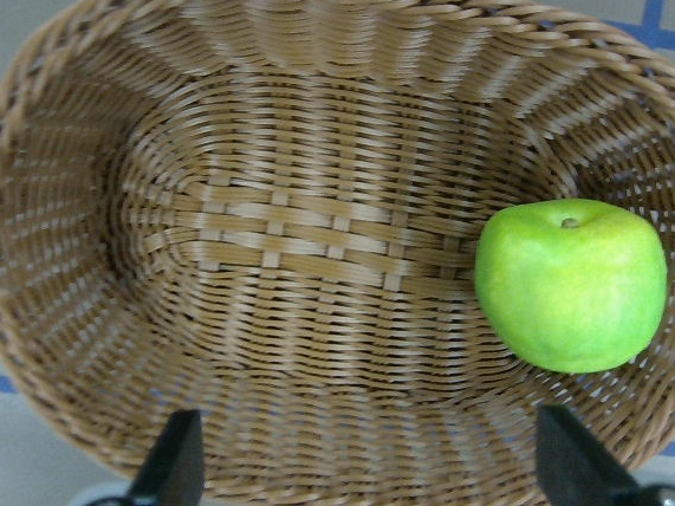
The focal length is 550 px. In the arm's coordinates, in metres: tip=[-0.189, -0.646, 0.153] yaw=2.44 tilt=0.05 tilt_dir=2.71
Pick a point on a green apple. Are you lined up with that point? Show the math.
Green apple: pixel (571, 270)
Spot straight below the gripper: (333, 301)
Offset right in the image ≈ 0.100 m
Offset up in the image ≈ 0.027 m
Image right, in the arm's axes = (cos(yaw), sin(yaw)) = (cos(2.44), sin(2.44)) = (-0.764, 0.645)
Image up, in the arm's axes = (-sin(yaw), cos(yaw)) = (-0.645, -0.764)
Move = offset right * image right + offset up * image up = 0.100 * (-0.764, 0.645) + 0.027 * (-0.645, -0.764) = (-0.094, 0.044) m
New position = tip + move = (-0.189, -0.646) + (-0.094, 0.044) = (-0.283, -0.602) m
Length of the move = sqrt((-0.094)^2 + 0.044^2) = 0.104 m
Lined up (within 0.02 m)? 0.104 >= 0.02, so no
